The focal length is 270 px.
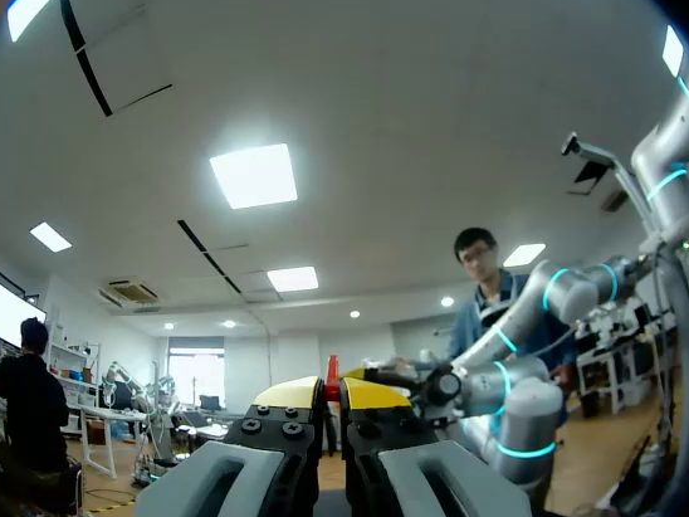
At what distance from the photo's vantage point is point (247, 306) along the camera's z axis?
4002mm

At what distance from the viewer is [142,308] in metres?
3.664

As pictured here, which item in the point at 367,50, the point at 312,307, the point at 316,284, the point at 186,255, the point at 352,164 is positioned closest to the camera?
the point at 367,50

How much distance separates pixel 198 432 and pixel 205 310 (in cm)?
250.6

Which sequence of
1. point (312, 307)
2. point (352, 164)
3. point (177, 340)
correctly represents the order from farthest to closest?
point (177, 340)
point (312, 307)
point (352, 164)

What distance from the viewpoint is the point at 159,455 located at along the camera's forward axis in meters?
1.543

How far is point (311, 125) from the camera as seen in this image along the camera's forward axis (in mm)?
1610

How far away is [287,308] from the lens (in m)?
4.152

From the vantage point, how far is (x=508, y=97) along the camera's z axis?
1.415 m

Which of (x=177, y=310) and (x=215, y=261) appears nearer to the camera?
(x=215, y=261)

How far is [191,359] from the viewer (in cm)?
498.7

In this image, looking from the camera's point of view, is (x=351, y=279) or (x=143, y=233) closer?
(x=143, y=233)

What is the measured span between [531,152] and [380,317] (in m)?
4.011

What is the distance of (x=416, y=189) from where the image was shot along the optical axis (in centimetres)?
230.8

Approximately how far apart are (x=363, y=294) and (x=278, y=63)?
11.623 ft

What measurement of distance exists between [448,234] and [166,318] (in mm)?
4872

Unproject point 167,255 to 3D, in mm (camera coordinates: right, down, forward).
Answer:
(-2033, -40, 2591)

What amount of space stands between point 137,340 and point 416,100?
21.020ft

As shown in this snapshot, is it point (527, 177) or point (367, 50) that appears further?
point (527, 177)

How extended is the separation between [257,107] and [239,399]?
5.196 metres

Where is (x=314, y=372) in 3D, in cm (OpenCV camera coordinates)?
(-57.4, 226.6, 491.4)

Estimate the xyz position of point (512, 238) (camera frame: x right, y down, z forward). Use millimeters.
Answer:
(2443, -304, 3321)

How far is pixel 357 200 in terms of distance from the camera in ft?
7.730
